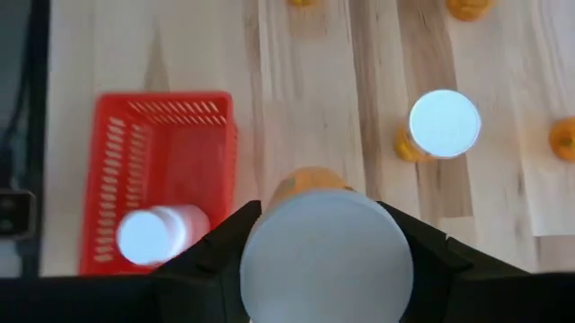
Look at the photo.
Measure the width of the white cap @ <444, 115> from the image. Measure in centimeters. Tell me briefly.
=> The true width of the white cap @ <444, 115> is 4.6 cm.
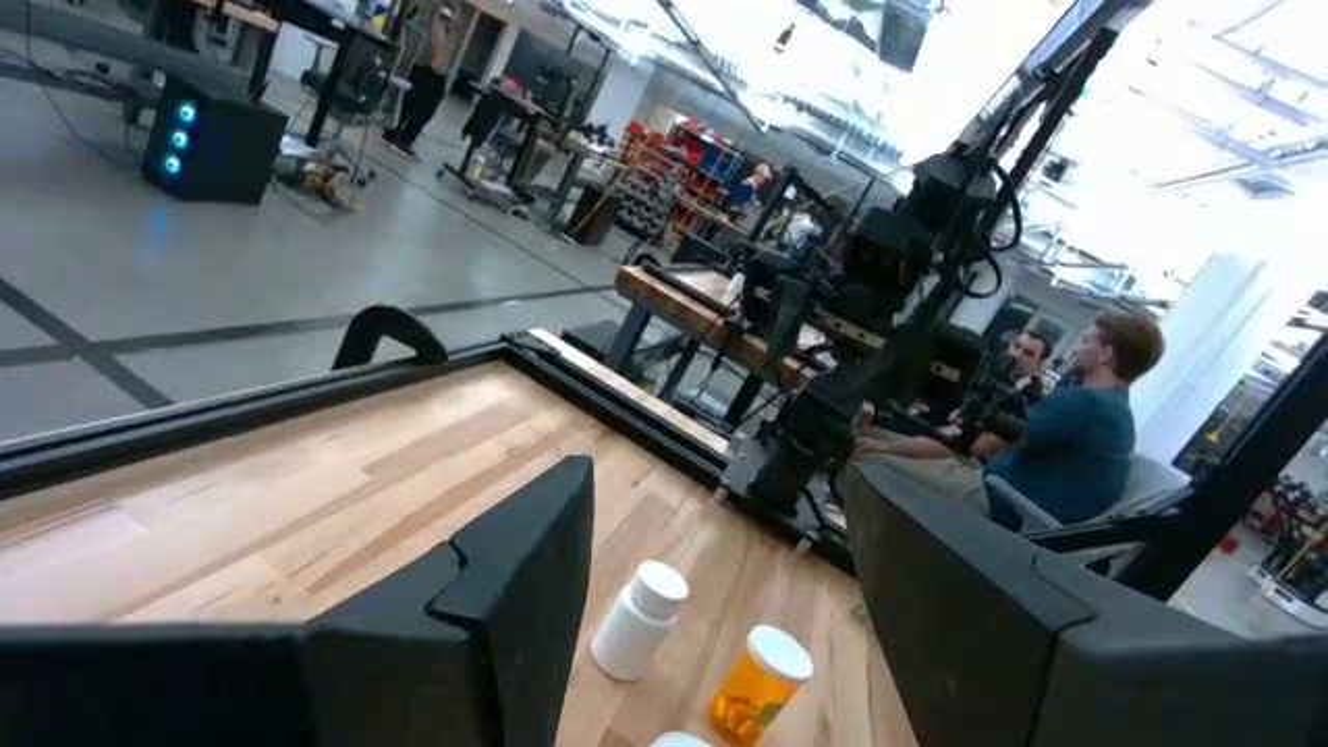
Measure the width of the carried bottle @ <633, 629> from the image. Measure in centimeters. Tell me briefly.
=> The true width of the carried bottle @ <633, 629> is 3.7 cm.
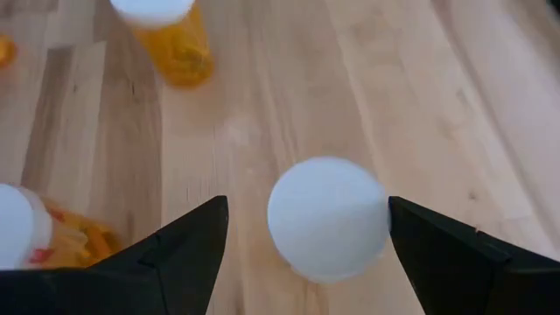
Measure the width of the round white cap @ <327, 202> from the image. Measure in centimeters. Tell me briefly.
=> The true width of the round white cap @ <327, 202> is 4.4 cm.
